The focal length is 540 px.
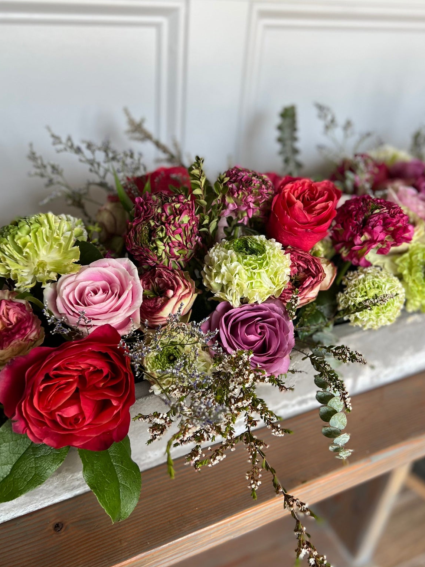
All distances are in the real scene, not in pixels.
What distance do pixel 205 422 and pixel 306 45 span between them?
0.74 m

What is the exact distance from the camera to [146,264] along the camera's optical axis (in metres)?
0.60

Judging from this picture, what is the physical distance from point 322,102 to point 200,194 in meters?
0.57

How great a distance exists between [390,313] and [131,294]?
0.32m

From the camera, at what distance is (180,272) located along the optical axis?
60 cm

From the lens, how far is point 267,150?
1.04 meters

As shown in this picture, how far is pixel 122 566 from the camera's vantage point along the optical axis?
0.56 meters

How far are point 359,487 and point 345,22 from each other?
91 centimetres

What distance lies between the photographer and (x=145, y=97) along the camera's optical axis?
881mm

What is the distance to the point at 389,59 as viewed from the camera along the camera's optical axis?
1058 mm

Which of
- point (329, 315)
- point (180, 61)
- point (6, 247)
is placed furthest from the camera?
point (180, 61)

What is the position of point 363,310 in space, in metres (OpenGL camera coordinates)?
(0.18, -0.03, -0.64)

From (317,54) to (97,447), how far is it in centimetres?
80

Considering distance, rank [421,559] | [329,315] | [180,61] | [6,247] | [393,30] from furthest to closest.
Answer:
[421,559] > [393,30] > [180,61] > [329,315] > [6,247]

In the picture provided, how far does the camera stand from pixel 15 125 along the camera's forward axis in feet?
2.64

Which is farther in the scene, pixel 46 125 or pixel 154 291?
pixel 46 125

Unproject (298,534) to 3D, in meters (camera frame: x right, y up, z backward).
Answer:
(0.08, -0.24, -0.51)

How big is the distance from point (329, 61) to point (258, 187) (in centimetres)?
51

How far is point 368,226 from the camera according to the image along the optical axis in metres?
0.64

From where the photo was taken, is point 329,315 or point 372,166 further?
point 372,166

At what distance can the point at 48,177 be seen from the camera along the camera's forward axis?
0.76 m

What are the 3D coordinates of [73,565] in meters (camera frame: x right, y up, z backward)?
(-0.14, -0.29, -0.55)
